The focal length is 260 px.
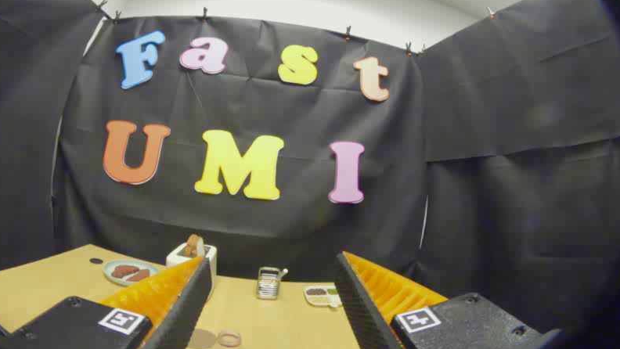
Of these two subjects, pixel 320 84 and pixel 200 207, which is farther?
pixel 320 84

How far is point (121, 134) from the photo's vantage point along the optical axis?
954 millimetres

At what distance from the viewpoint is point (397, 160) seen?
1171 mm

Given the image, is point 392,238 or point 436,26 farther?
point 436,26

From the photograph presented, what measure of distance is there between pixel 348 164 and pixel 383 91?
487 millimetres

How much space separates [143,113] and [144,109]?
0.078ft

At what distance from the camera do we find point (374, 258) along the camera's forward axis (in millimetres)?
1096

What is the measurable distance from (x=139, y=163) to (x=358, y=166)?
0.977 meters

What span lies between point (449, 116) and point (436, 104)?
0.121 m

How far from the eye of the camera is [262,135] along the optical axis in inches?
42.63

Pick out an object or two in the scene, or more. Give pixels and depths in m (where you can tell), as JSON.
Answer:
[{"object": "light wooden table", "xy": [296, 347], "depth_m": 0.497}, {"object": "small square marker", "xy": [121, 321], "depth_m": 0.056}, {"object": "small shiny metal container", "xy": [269, 282], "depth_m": 0.781}, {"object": "pale shallow dish", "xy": [320, 295], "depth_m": 0.814}, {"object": "round plate", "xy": [128, 272], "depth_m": 0.677}, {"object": "white square holder", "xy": [192, 253]}]

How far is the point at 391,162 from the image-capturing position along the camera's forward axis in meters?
1.169

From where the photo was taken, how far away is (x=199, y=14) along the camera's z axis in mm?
1218

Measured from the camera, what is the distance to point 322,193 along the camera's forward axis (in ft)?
3.548

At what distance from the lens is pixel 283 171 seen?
1.069m

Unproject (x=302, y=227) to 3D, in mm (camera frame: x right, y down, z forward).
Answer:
(-26, 252, 1047)

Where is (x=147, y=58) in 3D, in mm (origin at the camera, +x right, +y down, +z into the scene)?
(-848, -715, 1036)
